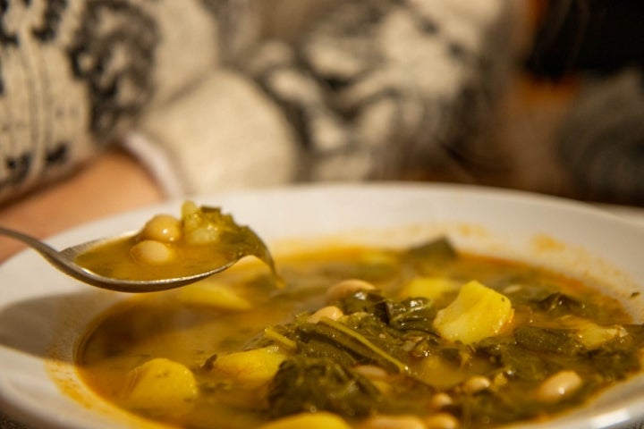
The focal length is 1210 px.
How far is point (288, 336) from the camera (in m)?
0.411
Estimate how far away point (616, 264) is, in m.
0.473
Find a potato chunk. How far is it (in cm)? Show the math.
Location: (474, 315)
Edge pixels: (436, 329), (509, 301)
Size in the image = √((509 - 436)² + (329 - 301)²) = 78 px
Real size ≈ 2.8 cm
Depth = focal length × real size / size in the image = 1210 × 2.8 / 78 = 43.4 cm
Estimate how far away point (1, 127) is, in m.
0.488
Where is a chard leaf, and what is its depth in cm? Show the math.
Location: (320, 389)
Edge pixels: (270, 384), (380, 395)
Size in the image = √((380 - 270)² + (395 - 384)²) = 111 px
Real size ≈ 3.4 cm
Depth = focal length × real size / size in the image = 1210 × 3.4 / 111 = 37.1 cm
